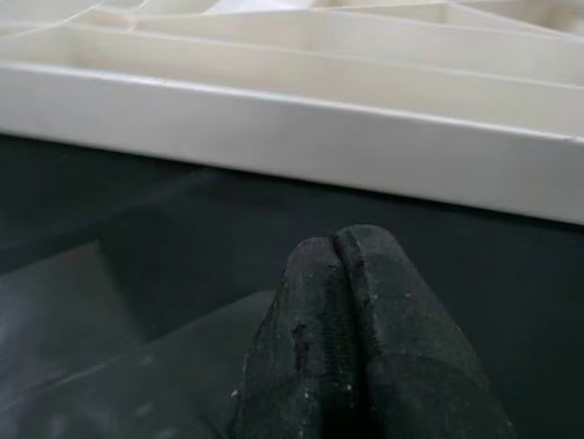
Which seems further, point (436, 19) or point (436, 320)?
point (436, 19)

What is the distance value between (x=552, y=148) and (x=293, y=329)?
13.2cm

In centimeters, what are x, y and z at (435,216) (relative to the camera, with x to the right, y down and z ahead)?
(5.5, -0.1, 18.0)

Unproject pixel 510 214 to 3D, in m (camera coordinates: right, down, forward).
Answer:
(0.085, -0.002, 0.180)

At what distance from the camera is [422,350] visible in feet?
0.199

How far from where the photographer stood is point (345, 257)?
0.263 ft

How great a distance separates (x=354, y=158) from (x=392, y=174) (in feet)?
0.052

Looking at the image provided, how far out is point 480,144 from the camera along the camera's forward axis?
0.164m

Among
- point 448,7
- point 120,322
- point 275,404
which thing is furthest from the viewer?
point 448,7

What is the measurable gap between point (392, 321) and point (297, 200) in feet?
0.402

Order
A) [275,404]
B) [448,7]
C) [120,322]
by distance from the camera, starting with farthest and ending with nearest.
[448,7]
[120,322]
[275,404]

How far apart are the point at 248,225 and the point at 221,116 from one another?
0.043m

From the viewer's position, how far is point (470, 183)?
0.174 m

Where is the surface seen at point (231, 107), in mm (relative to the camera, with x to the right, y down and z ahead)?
(-22, -42, 176)

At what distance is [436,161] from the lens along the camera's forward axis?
0.563ft

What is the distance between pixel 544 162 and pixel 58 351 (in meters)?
0.170

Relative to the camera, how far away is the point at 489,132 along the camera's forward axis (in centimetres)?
16.0

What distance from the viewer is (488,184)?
6.83 inches

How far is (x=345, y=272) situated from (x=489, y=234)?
0.119m

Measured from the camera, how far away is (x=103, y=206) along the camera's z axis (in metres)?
0.188

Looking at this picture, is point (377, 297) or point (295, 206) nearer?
point (377, 297)

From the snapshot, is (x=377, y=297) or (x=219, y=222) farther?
(x=219, y=222)

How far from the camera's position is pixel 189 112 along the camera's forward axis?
0.605 feet
